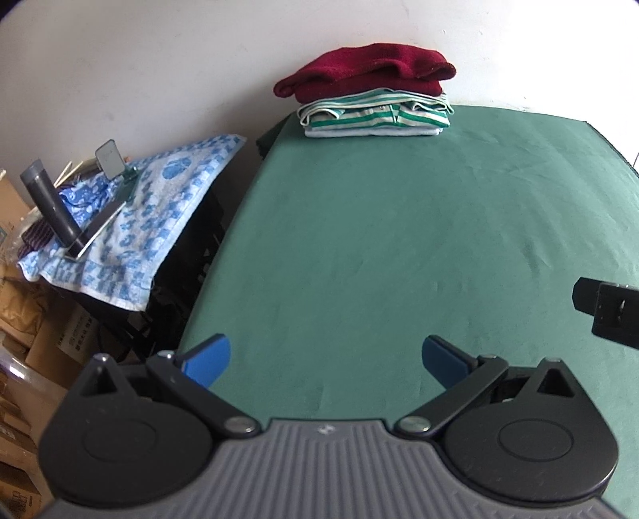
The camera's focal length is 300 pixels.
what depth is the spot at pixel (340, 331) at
24.3 cm
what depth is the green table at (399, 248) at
29.3 cm
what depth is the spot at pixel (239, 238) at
33.5 cm
